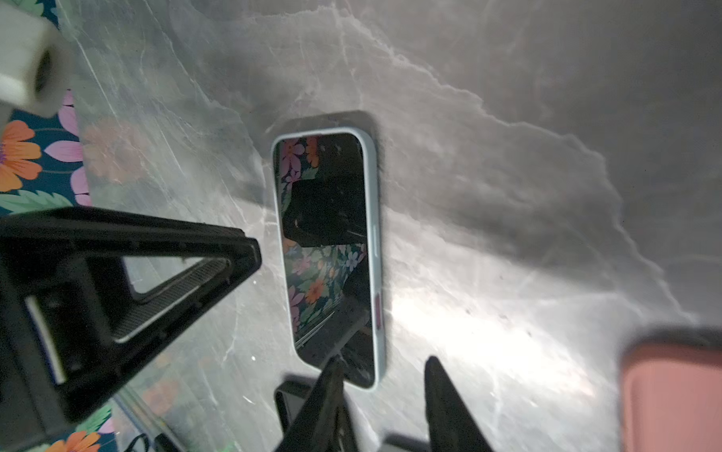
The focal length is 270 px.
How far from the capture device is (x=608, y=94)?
0.090 meters

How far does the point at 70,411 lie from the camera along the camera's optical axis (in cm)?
9.6

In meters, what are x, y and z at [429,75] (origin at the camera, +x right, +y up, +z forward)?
(0.033, 0.067, 0.122)

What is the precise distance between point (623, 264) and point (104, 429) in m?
0.863

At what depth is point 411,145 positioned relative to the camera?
0.440ft

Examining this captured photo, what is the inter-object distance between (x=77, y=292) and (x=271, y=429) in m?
0.228

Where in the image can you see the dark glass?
[328,251]

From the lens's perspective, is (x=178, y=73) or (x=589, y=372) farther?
(x=178, y=73)

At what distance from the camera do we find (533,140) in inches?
4.13

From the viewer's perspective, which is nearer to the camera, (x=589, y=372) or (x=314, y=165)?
(x=589, y=372)

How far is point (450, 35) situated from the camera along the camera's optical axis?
0.114m

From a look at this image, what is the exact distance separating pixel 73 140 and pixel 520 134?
24.49 inches

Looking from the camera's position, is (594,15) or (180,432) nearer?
(594,15)

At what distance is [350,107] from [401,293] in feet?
0.342

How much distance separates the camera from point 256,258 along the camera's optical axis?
0.146 m

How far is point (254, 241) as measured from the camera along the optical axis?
0.477 ft

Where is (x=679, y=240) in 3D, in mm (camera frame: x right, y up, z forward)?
(112, -5, 87)

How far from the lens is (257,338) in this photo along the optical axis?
9.69 inches
